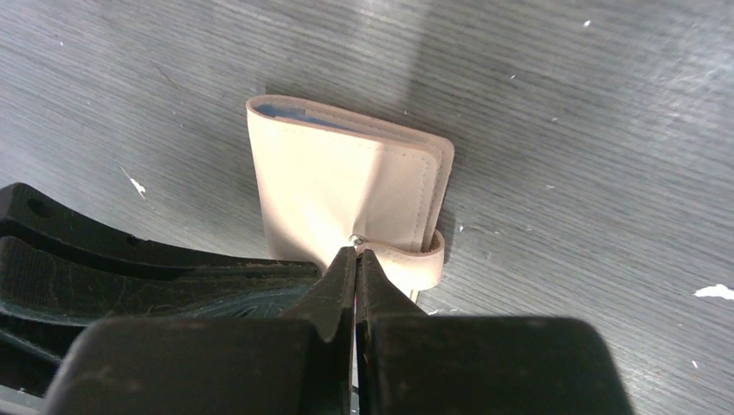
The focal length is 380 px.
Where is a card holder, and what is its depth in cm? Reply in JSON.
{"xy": [352, 170], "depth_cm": 13.7}
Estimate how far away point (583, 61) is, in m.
0.10
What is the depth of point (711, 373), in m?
0.14
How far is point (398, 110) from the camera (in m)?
0.13
